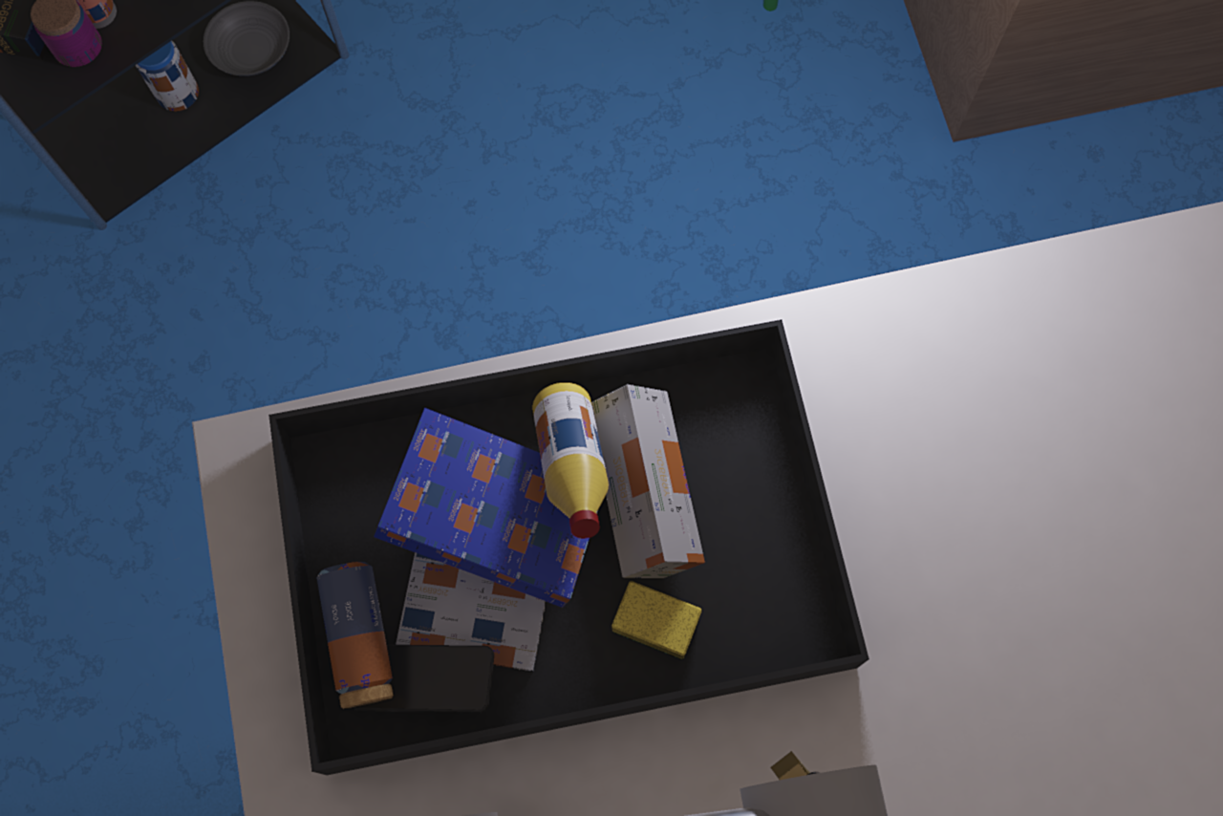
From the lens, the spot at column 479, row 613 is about 4.9 ft away.
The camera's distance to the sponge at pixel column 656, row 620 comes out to 4.8 ft.
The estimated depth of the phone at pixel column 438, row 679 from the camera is 4.7 ft.
